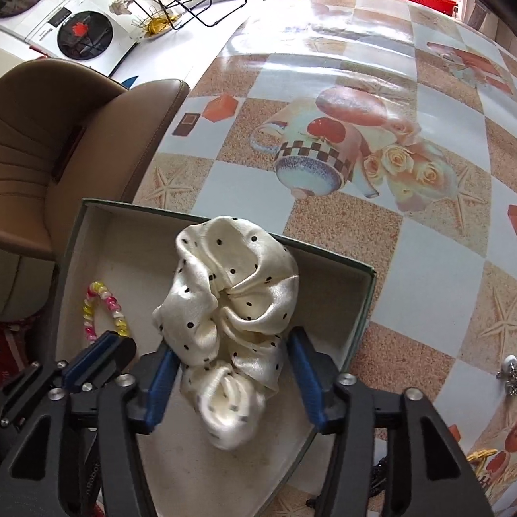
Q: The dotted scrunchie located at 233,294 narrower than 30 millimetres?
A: No.
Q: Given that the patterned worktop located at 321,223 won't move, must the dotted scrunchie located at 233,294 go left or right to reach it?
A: Right.
